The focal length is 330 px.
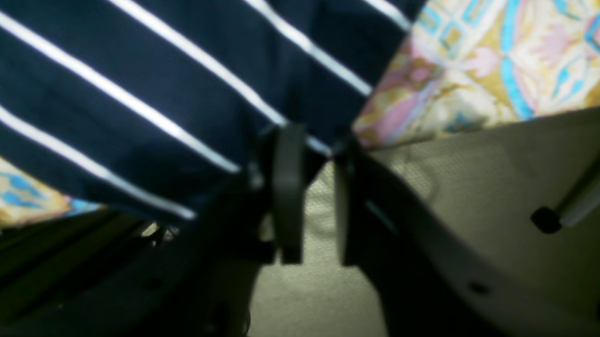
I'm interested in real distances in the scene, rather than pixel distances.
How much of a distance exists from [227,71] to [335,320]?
3.055 ft

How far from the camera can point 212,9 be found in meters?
0.114

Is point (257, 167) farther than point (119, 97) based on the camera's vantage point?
No

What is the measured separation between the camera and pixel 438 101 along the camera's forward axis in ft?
0.416

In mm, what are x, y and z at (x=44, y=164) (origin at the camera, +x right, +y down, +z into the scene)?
(-91, -1, 120)

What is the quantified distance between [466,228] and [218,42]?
3.290 feet

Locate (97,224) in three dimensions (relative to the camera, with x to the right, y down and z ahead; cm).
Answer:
(-22.2, 6.1, 36.8)

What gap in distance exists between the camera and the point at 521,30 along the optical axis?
0.403ft

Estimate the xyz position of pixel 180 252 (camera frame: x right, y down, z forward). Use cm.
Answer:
(-2.5, 1.7, 6.9)

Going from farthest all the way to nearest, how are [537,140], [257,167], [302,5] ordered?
1. [537,140]
2. [302,5]
3. [257,167]

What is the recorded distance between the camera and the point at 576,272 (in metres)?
0.969

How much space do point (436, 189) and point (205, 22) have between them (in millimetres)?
917

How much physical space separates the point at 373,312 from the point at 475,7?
939mm

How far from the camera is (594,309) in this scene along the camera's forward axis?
991 mm

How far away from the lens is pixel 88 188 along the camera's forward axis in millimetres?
123

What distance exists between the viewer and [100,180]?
0.400 feet

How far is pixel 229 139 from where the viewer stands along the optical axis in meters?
0.121

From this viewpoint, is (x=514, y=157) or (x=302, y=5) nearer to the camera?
(x=302, y=5)

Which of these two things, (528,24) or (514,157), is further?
(514,157)

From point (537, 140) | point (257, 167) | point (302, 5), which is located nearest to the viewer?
point (257, 167)

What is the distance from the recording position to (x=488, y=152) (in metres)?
0.911

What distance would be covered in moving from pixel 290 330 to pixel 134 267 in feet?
3.128

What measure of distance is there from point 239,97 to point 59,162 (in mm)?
68
